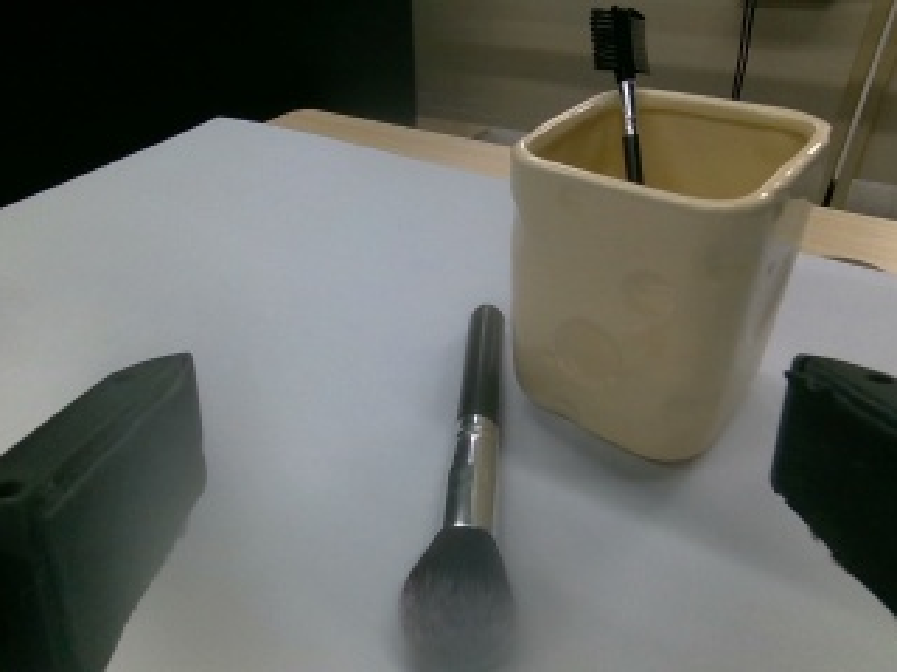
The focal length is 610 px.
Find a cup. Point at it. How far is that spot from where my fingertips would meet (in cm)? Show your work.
Where the fingertips would meet: at (478, 370), depth: about 11.2 cm
Cup: at (662, 267), depth: about 17.3 cm
Forward = object depth - fingertip depth = 17.3 - 11.2 = 6.1 cm
Right of the fingertips: about 5.7 cm
Down from the fingertips: about -2.6 cm
Straight-line distance = sqrt(forward^2 + right^2 + down^2) = sqrt(6.1^2 + 5.7^2 + (-2.6)^2) = 8.7 cm
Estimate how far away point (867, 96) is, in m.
1.175
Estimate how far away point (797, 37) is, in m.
1.174
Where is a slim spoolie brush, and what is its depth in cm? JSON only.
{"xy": [632, 121], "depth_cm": 22.4}
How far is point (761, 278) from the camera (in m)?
0.179
